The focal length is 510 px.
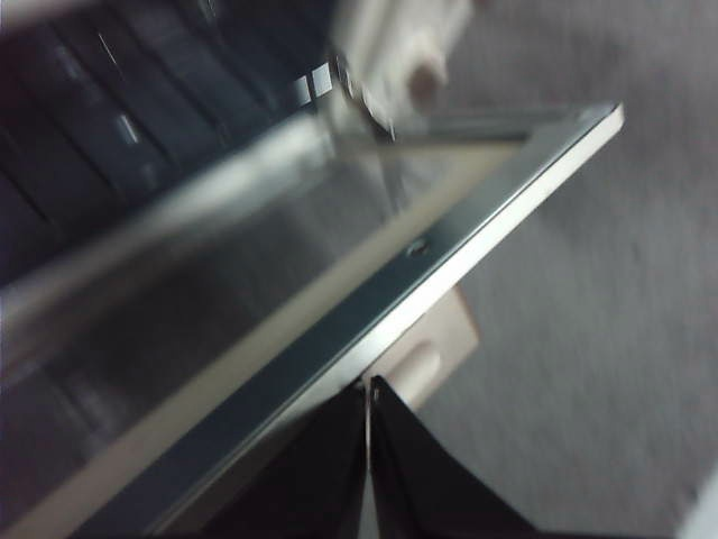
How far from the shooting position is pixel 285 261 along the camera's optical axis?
29.3 centimetres

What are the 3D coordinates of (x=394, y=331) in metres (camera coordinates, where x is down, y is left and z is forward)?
(0.014, -0.006, 0.111)

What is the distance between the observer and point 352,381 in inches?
4.18

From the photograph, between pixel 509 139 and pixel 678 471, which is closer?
pixel 509 139

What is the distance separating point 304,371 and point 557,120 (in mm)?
111

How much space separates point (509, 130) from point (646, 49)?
35.7 centimetres

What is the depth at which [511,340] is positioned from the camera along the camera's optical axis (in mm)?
309

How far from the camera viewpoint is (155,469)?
0.10 m

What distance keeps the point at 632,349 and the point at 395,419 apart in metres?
0.28

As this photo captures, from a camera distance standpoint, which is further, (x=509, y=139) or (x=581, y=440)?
(x=581, y=440)

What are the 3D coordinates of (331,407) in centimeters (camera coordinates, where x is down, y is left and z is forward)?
(2.7, 0.7, 10.1)

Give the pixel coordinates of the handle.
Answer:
(433,355)

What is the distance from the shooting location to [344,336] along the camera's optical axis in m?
0.11

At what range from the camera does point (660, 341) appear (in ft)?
1.09

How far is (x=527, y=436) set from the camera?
29.1cm

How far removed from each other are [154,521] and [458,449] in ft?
0.72

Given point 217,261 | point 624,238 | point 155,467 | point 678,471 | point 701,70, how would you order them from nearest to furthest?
point 155,467 → point 217,261 → point 678,471 → point 624,238 → point 701,70

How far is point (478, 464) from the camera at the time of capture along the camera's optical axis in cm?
27.9
